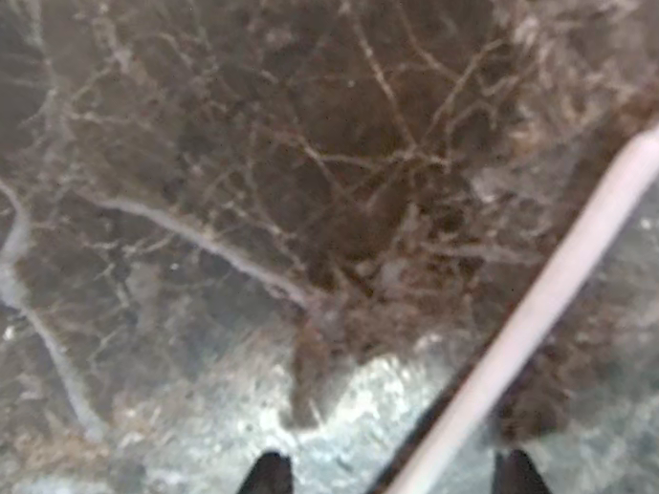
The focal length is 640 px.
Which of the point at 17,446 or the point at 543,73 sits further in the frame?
the point at 17,446

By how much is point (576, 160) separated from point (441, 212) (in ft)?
0.067

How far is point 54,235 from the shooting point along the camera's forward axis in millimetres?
104

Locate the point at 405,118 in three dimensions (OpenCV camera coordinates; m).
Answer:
(0.011, -0.017, 0.088)

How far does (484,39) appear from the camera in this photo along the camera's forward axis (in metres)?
0.081

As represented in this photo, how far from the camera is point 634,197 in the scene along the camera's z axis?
0.087m

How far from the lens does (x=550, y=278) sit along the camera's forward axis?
95 millimetres

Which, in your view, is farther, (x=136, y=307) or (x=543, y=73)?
(x=136, y=307)

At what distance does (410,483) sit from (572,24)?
0.074 m

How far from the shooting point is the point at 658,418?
0.336 feet

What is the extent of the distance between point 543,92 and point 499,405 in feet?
0.158

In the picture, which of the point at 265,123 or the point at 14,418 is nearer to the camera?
the point at 265,123

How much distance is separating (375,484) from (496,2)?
77mm

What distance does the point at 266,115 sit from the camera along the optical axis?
90 millimetres

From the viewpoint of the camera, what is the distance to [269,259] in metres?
0.100

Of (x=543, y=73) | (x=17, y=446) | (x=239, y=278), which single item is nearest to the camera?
(x=543, y=73)

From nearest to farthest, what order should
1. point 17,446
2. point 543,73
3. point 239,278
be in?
point 543,73 < point 239,278 < point 17,446

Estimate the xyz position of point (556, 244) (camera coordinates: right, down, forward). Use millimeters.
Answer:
(33, -1, 92)

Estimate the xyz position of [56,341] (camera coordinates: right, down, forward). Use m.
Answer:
(-0.043, 0.013, 0.112)

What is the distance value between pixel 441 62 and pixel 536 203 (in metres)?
0.024

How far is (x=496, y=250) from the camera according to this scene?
0.094m

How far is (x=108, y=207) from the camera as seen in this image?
100 millimetres
